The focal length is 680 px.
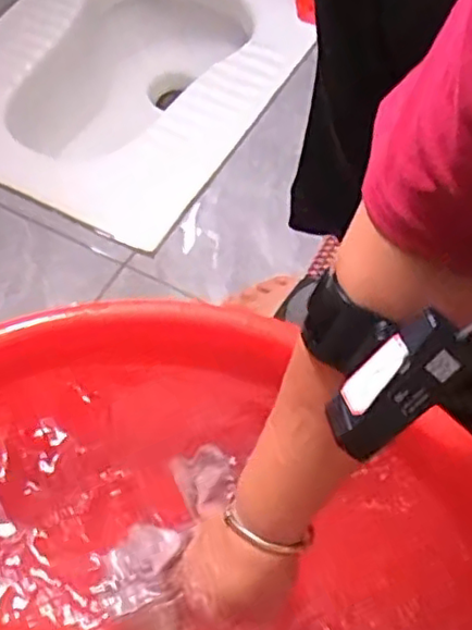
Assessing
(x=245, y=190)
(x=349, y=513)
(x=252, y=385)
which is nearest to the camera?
(x=349, y=513)

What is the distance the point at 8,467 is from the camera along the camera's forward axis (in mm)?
486

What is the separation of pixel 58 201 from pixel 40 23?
33.0cm

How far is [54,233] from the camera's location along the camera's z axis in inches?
29.38

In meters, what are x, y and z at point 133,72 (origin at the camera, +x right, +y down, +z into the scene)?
(-0.161, -0.367, 1.046)

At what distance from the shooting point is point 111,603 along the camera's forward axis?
42.8 centimetres

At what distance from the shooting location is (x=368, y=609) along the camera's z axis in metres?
0.44

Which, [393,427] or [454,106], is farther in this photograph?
[393,427]

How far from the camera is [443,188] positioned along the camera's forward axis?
0.28 meters

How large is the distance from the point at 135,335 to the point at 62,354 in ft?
0.18

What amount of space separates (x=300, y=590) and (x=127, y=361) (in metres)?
0.21

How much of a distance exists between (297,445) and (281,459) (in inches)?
0.53

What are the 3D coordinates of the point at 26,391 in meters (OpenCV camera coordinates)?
(-0.159, 0.058, 0.497)

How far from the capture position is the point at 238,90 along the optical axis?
0.88 metres

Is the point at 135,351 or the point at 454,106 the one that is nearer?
the point at 454,106

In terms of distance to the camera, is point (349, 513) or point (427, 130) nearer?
point (427, 130)

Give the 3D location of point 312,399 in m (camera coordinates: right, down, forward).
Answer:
(0.040, 0.047, 0.366)

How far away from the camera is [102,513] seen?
18.56 inches

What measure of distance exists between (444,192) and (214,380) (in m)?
0.28

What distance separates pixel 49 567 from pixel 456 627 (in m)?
0.27

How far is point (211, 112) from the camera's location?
0.86m

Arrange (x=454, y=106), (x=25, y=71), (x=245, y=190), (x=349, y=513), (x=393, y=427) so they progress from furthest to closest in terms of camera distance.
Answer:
(x=25, y=71), (x=245, y=190), (x=349, y=513), (x=393, y=427), (x=454, y=106)

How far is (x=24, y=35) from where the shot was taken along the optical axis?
0.94m
